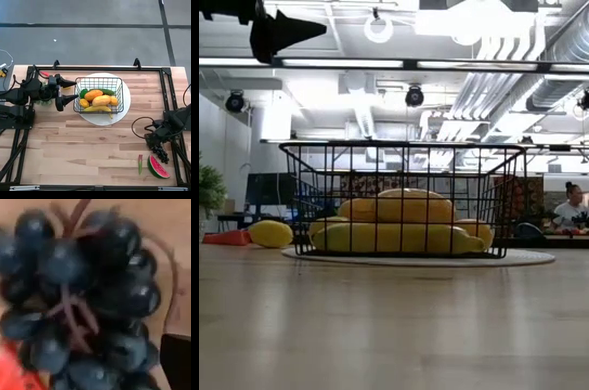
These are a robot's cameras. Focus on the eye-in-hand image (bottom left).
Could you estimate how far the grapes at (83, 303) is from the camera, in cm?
I'd estimate 14.1 cm.
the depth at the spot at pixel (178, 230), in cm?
15.2 cm.
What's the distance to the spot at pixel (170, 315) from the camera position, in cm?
Estimated at 18.1 cm.
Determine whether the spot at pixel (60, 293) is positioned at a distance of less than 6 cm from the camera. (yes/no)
no
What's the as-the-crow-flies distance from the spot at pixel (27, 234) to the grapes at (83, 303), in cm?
It's about 3.9 cm.
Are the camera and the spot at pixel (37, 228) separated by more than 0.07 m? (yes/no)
yes
